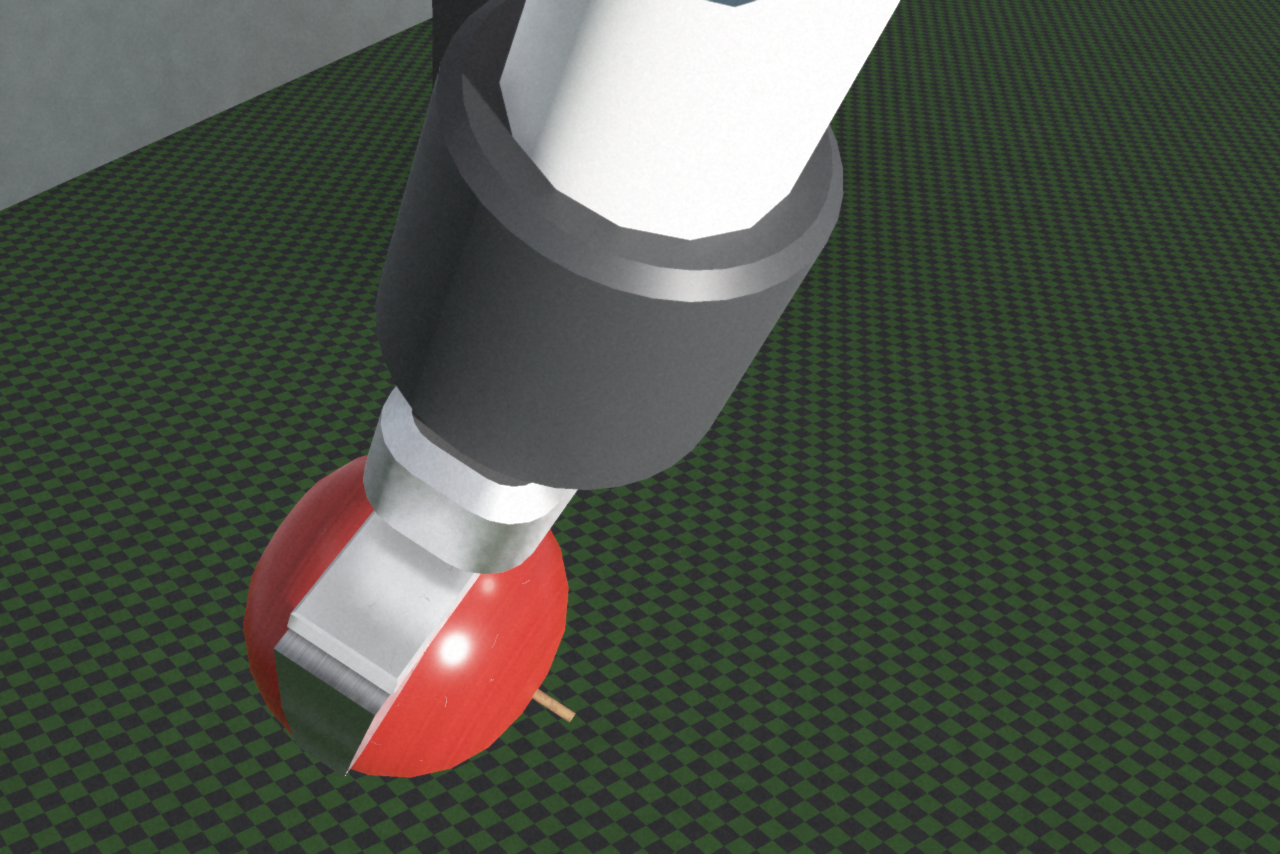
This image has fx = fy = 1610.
Query: Which is nearest the camera out of point (x=847, y=142) and point (x=684, y=266)?
A: point (x=684, y=266)
B: point (x=847, y=142)
Result: A
Query: how about point (x=51, y=368), is it farther than 17 feet from the camera
A: Yes
B: No
Result: B
Query: point (x=582, y=557) vs point (x=445, y=120), which is further away
A: point (x=445, y=120)
B: point (x=582, y=557)
Result: B
